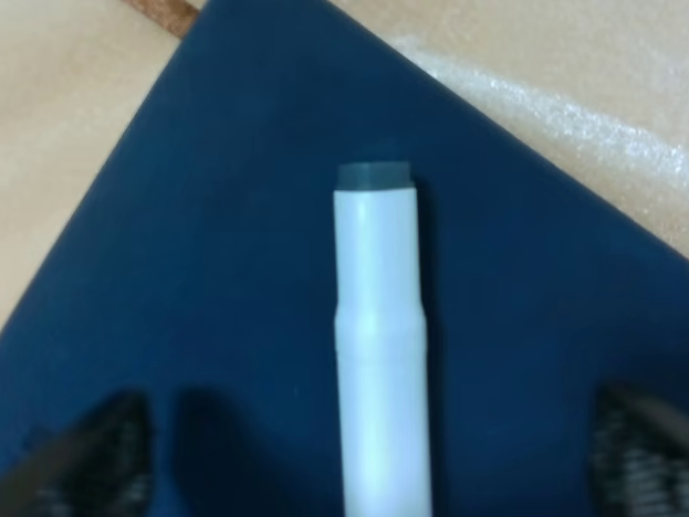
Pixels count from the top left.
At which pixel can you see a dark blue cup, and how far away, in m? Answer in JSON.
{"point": null, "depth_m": null}
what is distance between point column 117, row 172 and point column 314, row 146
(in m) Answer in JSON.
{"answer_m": 0.044}
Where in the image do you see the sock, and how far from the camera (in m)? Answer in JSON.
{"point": null, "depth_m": null}
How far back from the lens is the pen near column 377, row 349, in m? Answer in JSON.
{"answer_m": 0.136}
